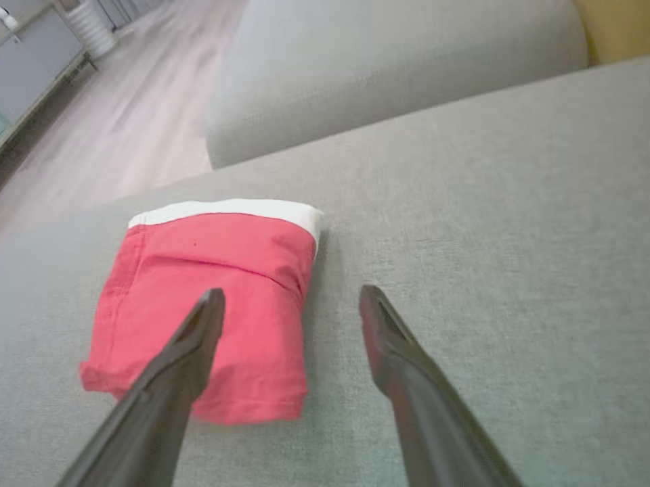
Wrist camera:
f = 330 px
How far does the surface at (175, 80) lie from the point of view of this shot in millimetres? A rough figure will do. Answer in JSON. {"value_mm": 1753}
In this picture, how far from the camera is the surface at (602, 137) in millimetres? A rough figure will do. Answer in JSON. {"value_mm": 244}
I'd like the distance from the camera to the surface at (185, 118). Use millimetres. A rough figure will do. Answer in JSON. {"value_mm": 1411}
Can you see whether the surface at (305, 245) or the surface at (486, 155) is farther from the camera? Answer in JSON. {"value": "surface at (486, 155)"}
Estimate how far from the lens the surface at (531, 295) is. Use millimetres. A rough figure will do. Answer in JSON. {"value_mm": 187}
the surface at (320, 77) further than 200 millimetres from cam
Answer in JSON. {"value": true}
